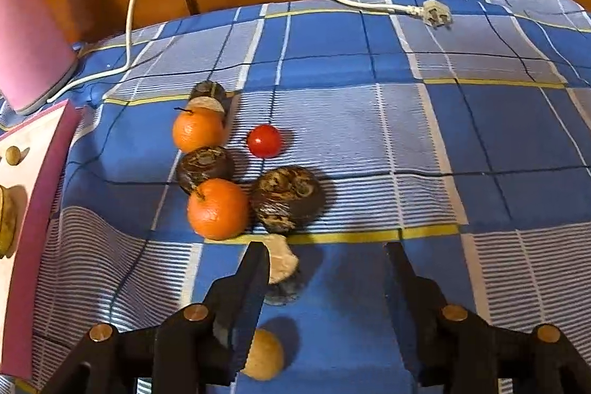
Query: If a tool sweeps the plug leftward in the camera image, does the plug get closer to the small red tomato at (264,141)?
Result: Yes
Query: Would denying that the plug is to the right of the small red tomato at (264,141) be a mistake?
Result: Yes
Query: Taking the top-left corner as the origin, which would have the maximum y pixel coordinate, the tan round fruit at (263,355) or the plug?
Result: The tan round fruit
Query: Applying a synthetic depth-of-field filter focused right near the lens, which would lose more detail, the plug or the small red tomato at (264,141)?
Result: The plug
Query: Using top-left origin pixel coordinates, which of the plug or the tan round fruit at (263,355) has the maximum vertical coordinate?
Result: The tan round fruit
